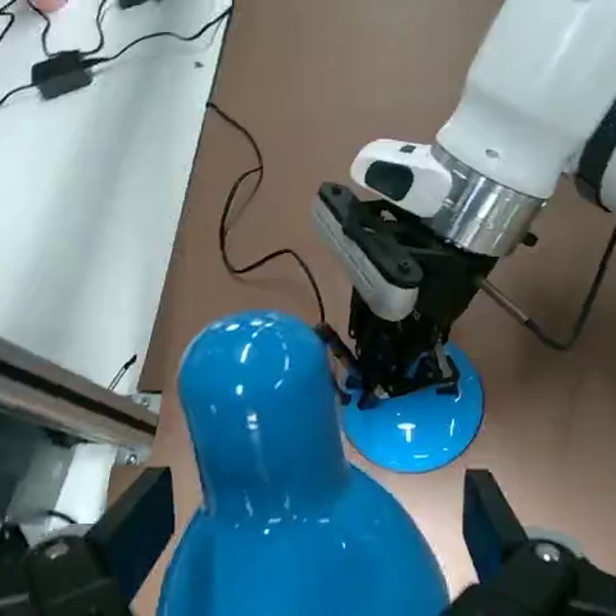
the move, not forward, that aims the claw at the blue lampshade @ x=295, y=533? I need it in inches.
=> left 0.4 inches and down 0.9 inches
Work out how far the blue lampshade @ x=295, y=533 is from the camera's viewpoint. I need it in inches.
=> 6.5 inches
